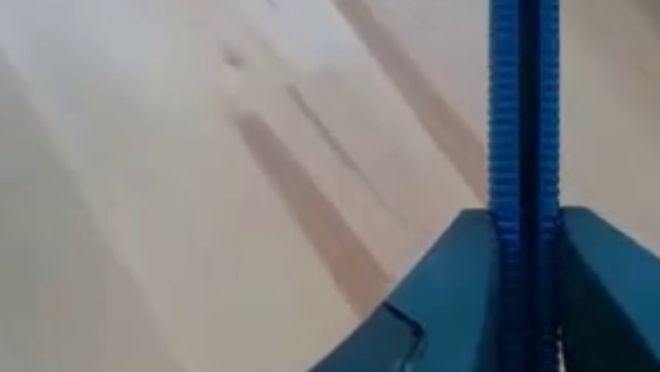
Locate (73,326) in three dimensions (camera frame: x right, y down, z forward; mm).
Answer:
(-66, 36, 219)

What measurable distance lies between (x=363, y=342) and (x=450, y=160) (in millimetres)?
146

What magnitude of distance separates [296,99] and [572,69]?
0.261 ft

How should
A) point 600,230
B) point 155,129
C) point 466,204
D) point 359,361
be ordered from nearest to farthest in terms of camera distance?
point 359,361 → point 600,230 → point 466,204 → point 155,129

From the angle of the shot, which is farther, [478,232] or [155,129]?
[155,129]

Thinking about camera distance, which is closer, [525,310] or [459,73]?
[525,310]

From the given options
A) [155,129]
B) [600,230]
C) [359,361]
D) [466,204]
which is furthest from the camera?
[155,129]

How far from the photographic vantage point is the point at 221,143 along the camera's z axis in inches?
8.72

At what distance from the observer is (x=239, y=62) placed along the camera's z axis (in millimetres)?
225

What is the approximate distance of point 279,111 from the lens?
0.22m

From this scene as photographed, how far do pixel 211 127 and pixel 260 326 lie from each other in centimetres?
5.7

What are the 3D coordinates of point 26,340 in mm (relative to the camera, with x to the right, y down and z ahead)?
(-78, 40, 221)

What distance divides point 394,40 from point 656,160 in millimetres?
82

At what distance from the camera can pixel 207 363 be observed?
21.1 centimetres

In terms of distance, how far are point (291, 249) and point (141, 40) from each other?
0.254ft

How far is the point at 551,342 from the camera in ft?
0.32

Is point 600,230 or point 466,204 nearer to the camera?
point 600,230

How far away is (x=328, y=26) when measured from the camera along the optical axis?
0.22m

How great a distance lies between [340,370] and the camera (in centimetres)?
6.4

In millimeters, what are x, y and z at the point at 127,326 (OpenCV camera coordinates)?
(-52, 36, 217)

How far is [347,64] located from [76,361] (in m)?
0.11

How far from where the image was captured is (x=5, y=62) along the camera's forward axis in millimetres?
238

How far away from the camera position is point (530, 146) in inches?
3.81
